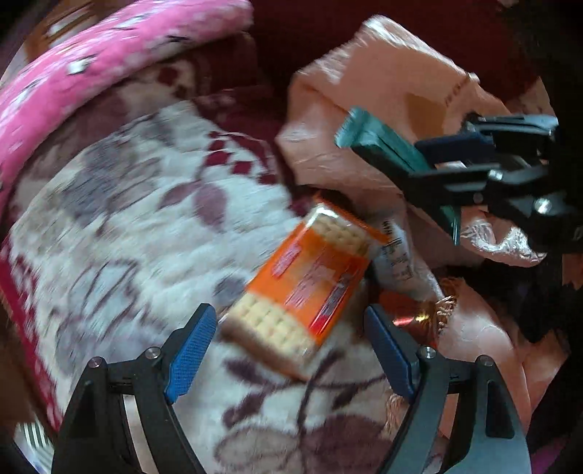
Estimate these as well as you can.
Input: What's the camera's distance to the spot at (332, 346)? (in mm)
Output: 140 millimeters.
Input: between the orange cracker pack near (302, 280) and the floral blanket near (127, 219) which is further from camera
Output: The floral blanket.
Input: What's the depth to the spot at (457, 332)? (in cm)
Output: 14.4 centimeters.
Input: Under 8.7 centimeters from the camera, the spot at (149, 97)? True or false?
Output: False.
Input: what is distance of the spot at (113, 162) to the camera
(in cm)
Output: 18.0 centimeters.
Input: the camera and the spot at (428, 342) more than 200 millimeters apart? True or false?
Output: False.
